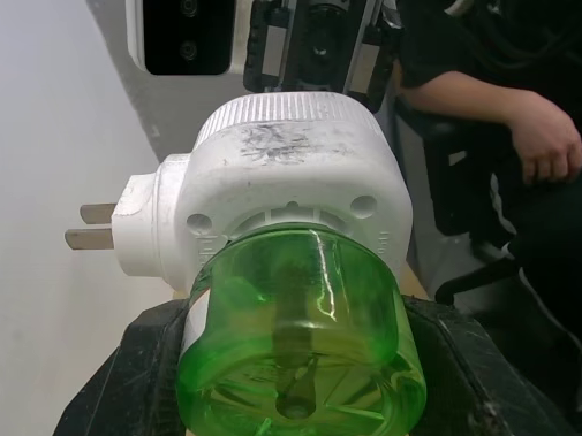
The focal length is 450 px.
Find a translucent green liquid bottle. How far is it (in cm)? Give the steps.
Pixel: (300, 371)
Opposite edges: (183, 346), (414, 346)
Apparent size = 414 − 183 = 231 px
Physical size ≈ 3.7 cm
Depth = focal length × physical size / apparent size = 450 × 3.7 / 231 = 7.2 cm
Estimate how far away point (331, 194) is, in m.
0.09
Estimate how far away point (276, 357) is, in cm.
6.9
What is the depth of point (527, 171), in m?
0.81
